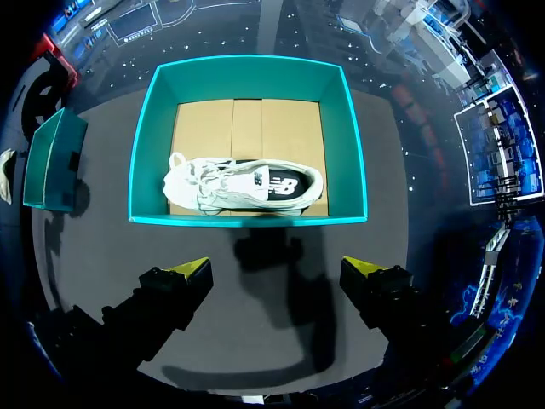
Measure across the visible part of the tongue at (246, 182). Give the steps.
True span ≈ 6.7 cm
Edges: (225, 182), (268, 182)
Apparent span = 268 - 225 = 43 px
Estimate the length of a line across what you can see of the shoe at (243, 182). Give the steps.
True span ≈ 7.4 cm
Edges: (241, 210), (245, 161)
Apparent span = √((245 - 241)² + (210 - 161)²) = 49 px
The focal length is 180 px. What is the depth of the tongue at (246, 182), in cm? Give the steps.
Depth = focal length · true span / apparent span = 180 · 6.7 / 43 = 28.0 cm
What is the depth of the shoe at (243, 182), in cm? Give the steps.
Depth = focal length · true span / apparent span = 180 · 7.4 / 49 = 27.2 cm
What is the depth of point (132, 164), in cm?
21.1
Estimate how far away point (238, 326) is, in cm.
33.7
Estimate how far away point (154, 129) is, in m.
0.267
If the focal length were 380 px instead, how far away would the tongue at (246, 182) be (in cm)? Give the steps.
Depth = focal length · true span / apparent span = 380 · 6.7 / 43 = 59.2 cm
